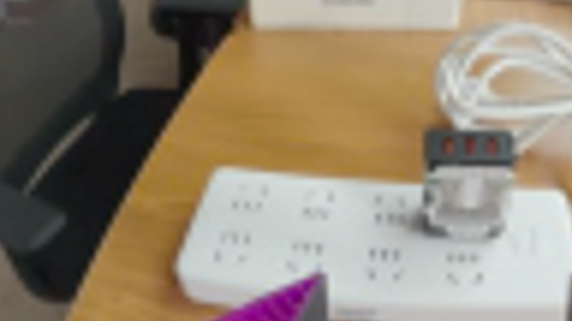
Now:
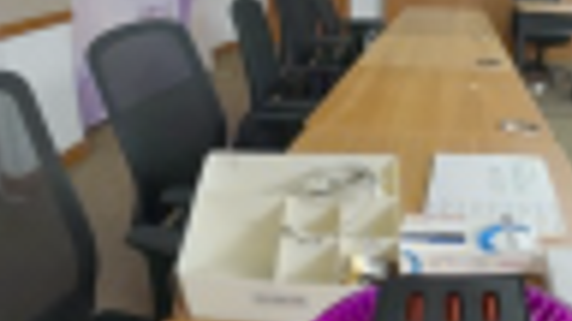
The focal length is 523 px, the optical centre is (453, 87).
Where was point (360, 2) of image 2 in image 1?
out of view
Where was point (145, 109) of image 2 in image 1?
out of view
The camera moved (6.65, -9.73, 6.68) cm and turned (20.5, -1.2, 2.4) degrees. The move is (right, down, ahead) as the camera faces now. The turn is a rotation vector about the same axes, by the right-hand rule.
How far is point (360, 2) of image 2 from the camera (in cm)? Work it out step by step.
Match in image 1: out of view, so can't triangulate
Estimated depth ≈ 553.6 cm
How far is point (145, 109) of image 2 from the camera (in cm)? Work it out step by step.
Match in image 1: out of view, so can't triangulate
Estimated depth ≈ 110.4 cm
